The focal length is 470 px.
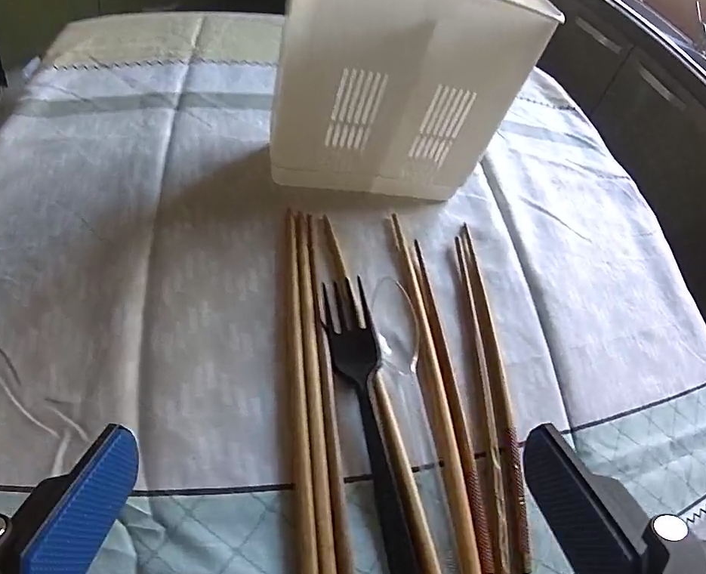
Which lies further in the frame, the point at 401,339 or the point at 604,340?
the point at 604,340

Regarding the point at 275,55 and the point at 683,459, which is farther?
the point at 275,55

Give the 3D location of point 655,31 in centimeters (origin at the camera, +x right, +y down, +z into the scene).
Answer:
(65.9, -55.4, 73.4)

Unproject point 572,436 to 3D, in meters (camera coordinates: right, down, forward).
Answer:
(0.135, 0.090, 0.251)

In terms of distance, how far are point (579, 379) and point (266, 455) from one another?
0.661ft

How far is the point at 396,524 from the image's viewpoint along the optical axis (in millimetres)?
198

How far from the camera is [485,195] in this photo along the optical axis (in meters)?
0.35

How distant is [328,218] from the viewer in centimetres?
29.5

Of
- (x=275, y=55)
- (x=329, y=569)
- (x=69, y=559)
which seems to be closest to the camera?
(x=69, y=559)

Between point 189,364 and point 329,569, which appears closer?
point 329,569

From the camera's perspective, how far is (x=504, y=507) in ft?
0.70

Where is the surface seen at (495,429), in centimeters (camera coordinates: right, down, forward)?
(8.0, 7.8, 24.1)

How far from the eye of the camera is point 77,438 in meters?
0.18

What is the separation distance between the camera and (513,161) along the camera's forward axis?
0.39 metres

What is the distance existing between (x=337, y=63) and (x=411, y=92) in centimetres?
4.6

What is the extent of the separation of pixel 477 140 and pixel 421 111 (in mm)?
47

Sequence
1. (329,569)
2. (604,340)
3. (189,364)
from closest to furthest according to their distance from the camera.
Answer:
(329,569) < (189,364) < (604,340)

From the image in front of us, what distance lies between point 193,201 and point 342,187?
0.324 feet

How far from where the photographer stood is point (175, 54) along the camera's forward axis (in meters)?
0.37

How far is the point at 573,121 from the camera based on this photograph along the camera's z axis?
47.6 cm

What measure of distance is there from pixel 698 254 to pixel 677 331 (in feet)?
2.04

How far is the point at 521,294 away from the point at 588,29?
86.7cm

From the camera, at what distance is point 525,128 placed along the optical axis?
0.43 metres
